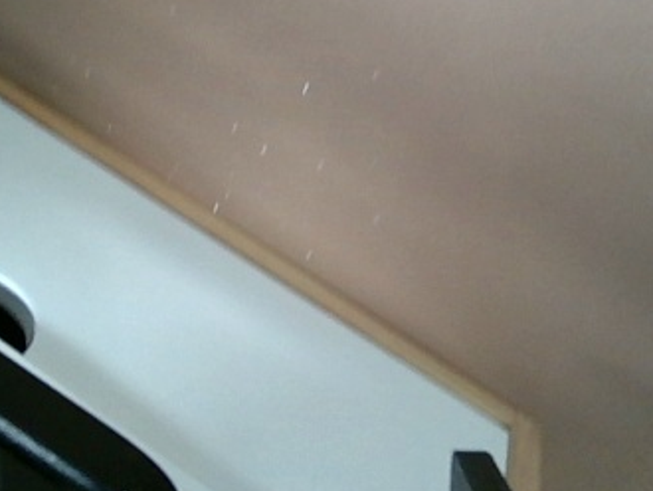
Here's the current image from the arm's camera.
Q1. Depth reading at the white panel near x=220, y=343 in cm? Number only.
A1. 24.1

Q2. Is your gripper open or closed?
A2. Can't tell from this view

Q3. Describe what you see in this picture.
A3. A pale white panel with a tan edge sits against a blurry brownish surface dotted with small light specks, with dark objects at the bottom left and bottom right.

Q4. How far would I have to move to get from the point at x=121, y=456 to the point at x=545, y=357 in a straight line in cm? Number only.
A4. 17.0

Q5. When you look at this picture and think about how far things are from the camera, which would you say is nearer, the point at x=545, y=357 or the point at x=36, y=329?
A5. point at x=36, y=329

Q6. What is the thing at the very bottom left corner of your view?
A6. A smooth black object with a rounded corner

